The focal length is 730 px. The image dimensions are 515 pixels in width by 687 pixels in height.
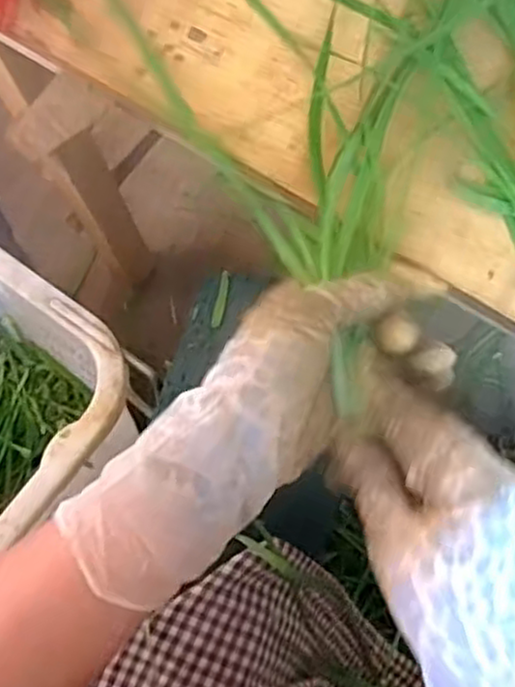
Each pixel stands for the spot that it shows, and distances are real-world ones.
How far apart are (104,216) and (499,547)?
0.76 metres

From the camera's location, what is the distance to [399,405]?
0.32 metres

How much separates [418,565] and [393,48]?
0.956 ft

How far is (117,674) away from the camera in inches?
17.48

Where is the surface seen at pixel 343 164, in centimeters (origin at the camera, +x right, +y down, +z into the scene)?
(4.6, -9.6, 38.8)

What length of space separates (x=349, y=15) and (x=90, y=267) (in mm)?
698

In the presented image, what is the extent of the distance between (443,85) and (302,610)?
348mm

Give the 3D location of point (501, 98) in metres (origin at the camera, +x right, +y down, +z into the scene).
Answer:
(0.139, -0.140, 0.414)

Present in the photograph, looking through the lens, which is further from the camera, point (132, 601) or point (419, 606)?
point (132, 601)

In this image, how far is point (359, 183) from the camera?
1.258 feet

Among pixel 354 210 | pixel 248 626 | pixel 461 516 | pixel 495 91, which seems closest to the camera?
pixel 461 516

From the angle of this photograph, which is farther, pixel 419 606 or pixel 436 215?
pixel 436 215

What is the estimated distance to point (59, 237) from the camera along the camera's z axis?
1.07 metres

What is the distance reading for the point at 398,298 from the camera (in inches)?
13.62

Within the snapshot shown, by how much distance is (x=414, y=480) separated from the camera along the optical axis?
0.982 ft

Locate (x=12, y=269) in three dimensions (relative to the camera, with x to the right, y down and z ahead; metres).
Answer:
(-0.232, -0.071, 0.687)

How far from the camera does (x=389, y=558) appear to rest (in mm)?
297

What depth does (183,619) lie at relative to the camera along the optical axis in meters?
0.45

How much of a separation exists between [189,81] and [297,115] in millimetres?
71

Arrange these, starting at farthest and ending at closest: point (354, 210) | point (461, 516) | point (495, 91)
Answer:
1. point (495, 91)
2. point (354, 210)
3. point (461, 516)

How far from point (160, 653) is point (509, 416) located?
0.66m

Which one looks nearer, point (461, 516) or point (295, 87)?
point (461, 516)

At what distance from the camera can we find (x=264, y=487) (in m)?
0.32
